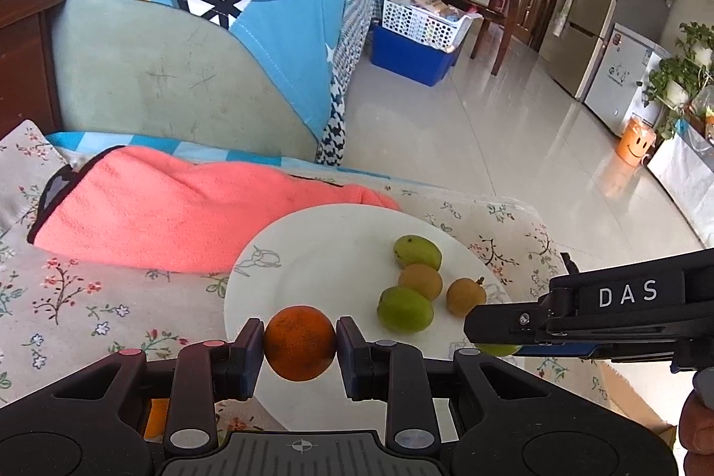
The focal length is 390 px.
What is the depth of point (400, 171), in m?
1.02
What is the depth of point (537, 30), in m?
3.40
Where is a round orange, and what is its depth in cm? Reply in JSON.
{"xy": [299, 342], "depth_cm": 13.3}
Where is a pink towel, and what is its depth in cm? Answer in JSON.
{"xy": [180, 214], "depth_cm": 26.2}
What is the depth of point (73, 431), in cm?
5.6
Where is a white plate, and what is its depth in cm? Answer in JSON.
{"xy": [334, 239], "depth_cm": 28.8}
